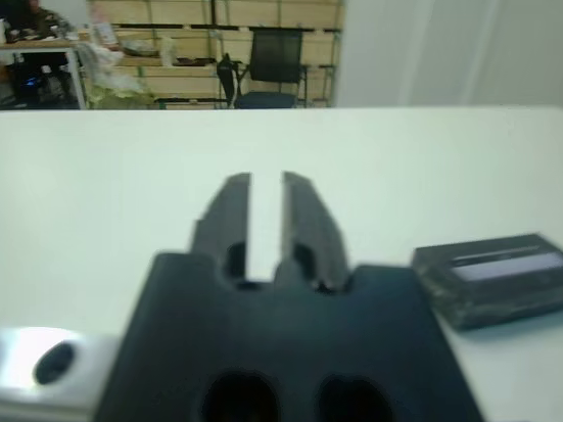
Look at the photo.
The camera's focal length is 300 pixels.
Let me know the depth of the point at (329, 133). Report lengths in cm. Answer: Approx. 58.8 cm.
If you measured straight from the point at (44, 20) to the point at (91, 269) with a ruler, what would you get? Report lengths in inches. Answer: Approx. 130.7 in.
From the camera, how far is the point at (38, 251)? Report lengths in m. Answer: Approx. 0.236 m.
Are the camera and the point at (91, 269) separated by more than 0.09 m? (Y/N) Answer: Y.
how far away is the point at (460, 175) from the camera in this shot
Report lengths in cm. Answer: Approx. 42.0 cm.
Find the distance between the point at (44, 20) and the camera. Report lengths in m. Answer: Approx. 2.387 m.
